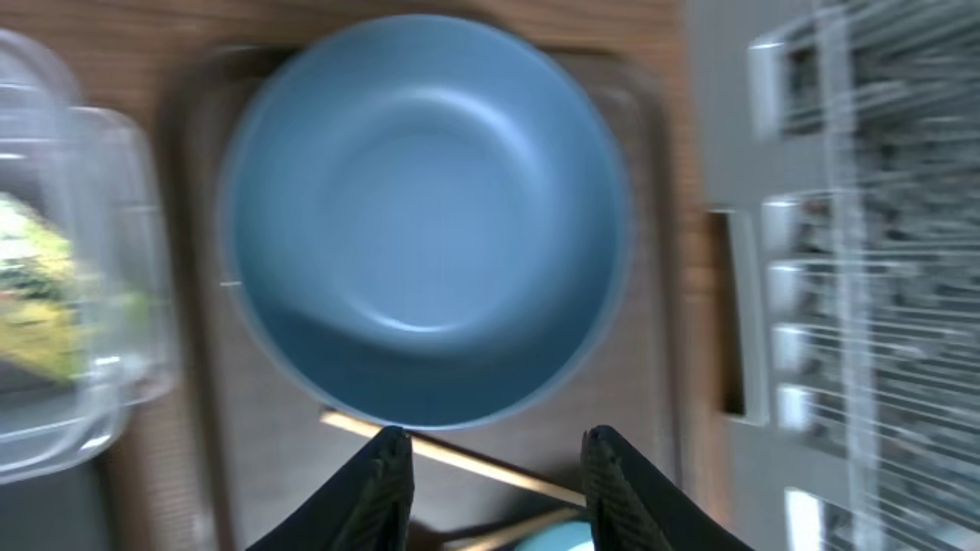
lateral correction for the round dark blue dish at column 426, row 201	left by 0.04 m
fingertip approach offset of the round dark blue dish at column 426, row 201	0.21 m
